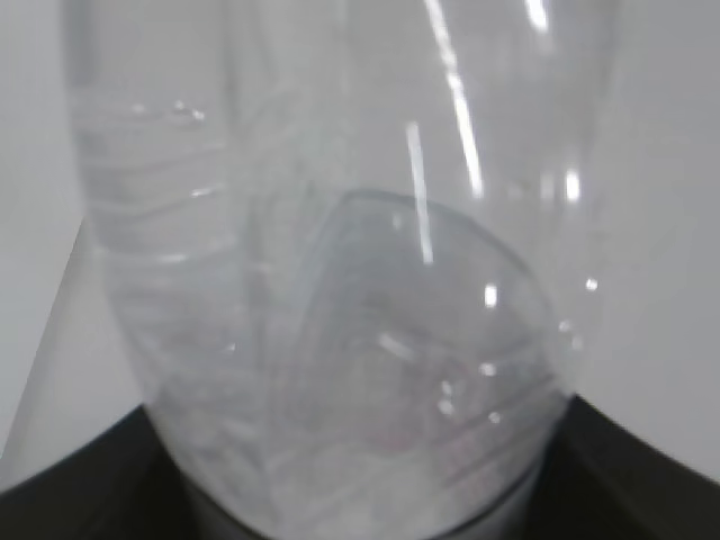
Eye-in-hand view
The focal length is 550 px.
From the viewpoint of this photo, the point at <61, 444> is 0.429 m away.
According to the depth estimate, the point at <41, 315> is 0.461 m from the camera.
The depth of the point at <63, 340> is 0.462 m.
